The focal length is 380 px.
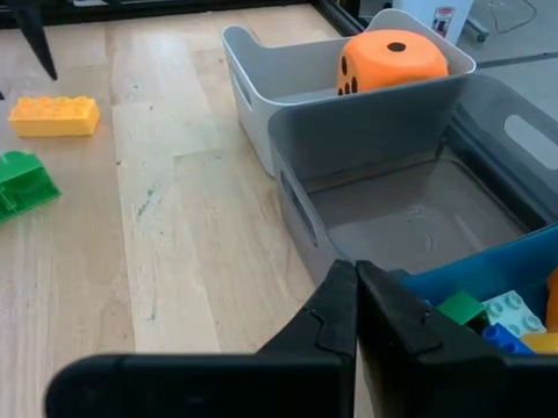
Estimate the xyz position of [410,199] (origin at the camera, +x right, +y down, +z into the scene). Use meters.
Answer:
(0.113, -0.008, 0.313)

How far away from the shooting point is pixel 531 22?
103.57 inches

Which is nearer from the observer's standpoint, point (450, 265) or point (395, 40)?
point (450, 265)

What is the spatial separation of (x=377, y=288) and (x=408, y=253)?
0.688ft

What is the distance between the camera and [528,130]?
0.269m

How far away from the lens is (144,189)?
0.321m

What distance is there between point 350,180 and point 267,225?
8.6 cm

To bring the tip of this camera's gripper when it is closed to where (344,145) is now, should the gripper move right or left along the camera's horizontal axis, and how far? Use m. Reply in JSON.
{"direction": "right", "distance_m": 0.031}

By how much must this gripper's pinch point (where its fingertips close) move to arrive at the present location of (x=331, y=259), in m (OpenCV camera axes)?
(0.006, 0.007, 0.082)

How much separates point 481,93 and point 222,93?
26.0cm

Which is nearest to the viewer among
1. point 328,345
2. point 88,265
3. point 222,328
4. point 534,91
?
point 328,345

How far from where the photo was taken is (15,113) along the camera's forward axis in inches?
14.03

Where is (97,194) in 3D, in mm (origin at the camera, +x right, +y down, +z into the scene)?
(-145, -12, 317)

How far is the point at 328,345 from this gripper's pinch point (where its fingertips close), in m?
0.050

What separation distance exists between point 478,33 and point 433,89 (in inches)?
107.92

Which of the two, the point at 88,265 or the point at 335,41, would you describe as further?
the point at 335,41

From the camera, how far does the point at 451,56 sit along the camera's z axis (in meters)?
0.316

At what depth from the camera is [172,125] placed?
1.242ft

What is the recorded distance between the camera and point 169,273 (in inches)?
10.52

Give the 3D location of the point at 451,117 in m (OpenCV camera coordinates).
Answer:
(0.152, -0.081, 0.319)

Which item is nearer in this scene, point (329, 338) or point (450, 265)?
point (329, 338)

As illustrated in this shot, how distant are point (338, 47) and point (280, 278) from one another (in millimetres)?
253

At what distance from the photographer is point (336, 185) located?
1.054ft

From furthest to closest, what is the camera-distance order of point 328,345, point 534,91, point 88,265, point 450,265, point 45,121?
point 534,91 → point 45,121 → point 88,265 → point 450,265 → point 328,345

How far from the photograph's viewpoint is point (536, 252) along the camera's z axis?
0.211 metres

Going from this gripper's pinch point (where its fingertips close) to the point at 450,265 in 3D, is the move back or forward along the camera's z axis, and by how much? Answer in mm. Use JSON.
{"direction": "forward", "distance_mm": 80}

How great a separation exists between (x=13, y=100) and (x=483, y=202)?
0.463 metres
